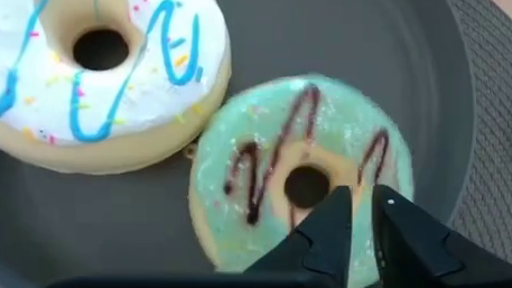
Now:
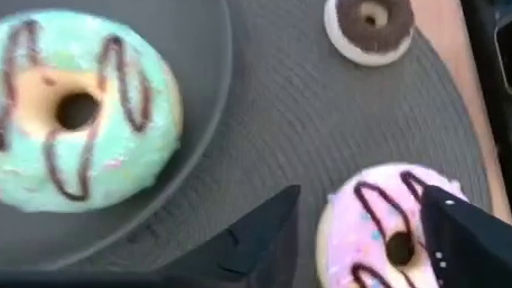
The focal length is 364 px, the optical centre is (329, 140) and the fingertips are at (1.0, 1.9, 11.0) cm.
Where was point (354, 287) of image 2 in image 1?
out of view
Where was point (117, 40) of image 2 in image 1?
[385, 136]
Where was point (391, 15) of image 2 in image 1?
out of view
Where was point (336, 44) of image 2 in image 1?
out of view
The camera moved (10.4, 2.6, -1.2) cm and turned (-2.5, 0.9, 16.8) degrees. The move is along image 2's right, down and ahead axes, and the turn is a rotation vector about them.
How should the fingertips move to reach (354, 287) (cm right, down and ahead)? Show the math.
In image 1: out of view, so can't triangulate
Estimated depth ≈ 15.2 cm
Right of the camera = (x - centre x) × depth / focal length = (354 - 329) × 15.2 / 364 = 1.0 cm
Down from the camera = (y - centre y) × depth / focal length = (287 - 140) × 15.2 / 364 = 6.1 cm
From the fingertips = (right, down, depth) - fingertips = (1.0, 6.1, 15.2) - (1.0, 1.9, 11.0) = (0.0, 4.2, 4.2) cm
Between the fingers? no
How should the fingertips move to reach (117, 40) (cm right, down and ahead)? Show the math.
In image 1: (385, 136)
Lens distortion: small
Without the rotation = (385, 136) rotated by (2.5, -0.9, -16.8) degrees = (374, 105)
Disparity in x = 374 - 117 = 257 px
Pixels from centre = 374 - 329 = 45 px
Depth = (focal length × move right - pixels from centre × move ahead) / disparity = (364 × 10.4 - 45 × (-1.2)) / 257 = (3785.6 - (-54)) / 257 = 3839.6 / 257 = 14.9 cm
Right of the camera = (x - centre x) × depth / focal length = (117 - 329) × 14.9 / 364 = -8.7 cm
Down from the camera = (y - centre y) × depth / focal length = (40 - 140) × 14.9 / 364 = -4.1 cm
From the fingertips = (right, down, depth) - fingertips = (-8.7, -4.1, 14.9) - (1.0, 1.9, 11.0) = (-9.7, -6.0, 3.9) cm
Between the fingers? no
